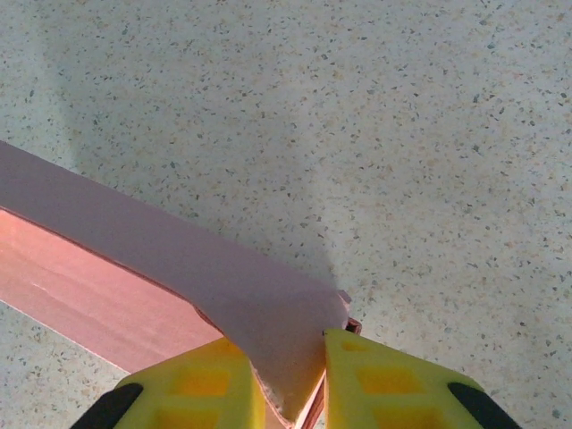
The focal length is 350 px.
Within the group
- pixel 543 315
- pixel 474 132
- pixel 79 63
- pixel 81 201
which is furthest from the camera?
pixel 79 63

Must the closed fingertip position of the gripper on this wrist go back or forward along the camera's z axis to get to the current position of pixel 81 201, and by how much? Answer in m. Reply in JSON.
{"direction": "forward", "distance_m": 0.022}

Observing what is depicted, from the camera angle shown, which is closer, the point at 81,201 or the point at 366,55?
the point at 81,201

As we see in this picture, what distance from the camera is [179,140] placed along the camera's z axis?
9.31 inches

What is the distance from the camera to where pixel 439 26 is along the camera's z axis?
223mm

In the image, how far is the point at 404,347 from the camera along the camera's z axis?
7.50 inches

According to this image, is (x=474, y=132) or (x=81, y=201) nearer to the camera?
(x=81, y=201)

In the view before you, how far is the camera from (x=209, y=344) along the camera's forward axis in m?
0.081

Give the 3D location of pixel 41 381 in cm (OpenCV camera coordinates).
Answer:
(-15.6, 10.4, 22.0)

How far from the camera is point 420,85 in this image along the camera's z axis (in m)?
0.217

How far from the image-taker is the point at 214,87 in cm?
24.0

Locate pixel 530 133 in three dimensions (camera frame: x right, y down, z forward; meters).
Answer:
(0.141, -0.049, 0.201)

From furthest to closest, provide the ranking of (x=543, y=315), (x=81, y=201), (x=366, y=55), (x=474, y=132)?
(x=366, y=55), (x=474, y=132), (x=543, y=315), (x=81, y=201)

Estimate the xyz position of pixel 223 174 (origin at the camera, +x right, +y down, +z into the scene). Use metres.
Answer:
(-0.041, -0.028, 0.227)

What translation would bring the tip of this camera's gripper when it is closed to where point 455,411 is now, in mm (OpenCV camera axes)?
(25, -4, -38)

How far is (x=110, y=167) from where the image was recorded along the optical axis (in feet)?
0.792

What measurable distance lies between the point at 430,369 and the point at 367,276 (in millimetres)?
134

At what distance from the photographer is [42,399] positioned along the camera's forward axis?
0.217m

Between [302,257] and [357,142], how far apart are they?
7.9 cm

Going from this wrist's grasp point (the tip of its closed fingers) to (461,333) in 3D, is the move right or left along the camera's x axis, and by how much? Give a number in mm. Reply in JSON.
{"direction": "right", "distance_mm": 93}

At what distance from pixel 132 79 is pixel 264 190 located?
0.133 meters

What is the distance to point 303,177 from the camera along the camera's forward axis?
0.715 ft

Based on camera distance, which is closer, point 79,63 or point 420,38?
point 420,38

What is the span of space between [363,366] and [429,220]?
0.150 metres

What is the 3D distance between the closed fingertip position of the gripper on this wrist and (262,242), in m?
0.124

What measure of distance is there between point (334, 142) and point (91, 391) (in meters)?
0.216

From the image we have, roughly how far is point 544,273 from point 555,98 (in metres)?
0.103
